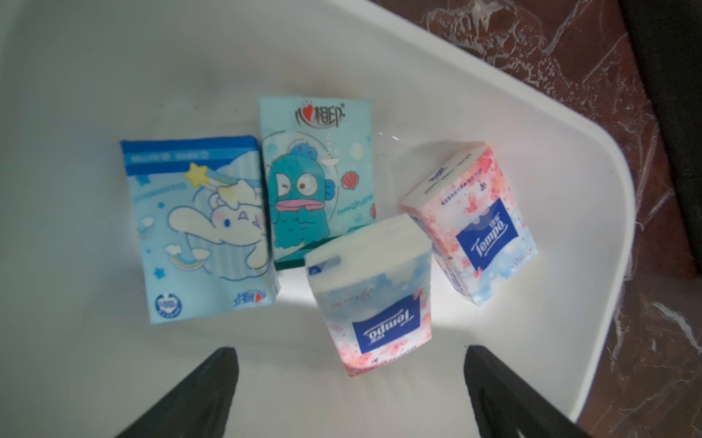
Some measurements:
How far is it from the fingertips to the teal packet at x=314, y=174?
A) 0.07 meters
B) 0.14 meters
A
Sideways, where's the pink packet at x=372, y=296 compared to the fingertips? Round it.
0.01 meters right
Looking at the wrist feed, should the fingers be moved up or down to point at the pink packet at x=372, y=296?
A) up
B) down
A
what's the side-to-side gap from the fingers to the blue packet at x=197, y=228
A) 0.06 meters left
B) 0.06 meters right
A
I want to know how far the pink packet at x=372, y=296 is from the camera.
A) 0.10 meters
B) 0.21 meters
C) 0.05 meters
A
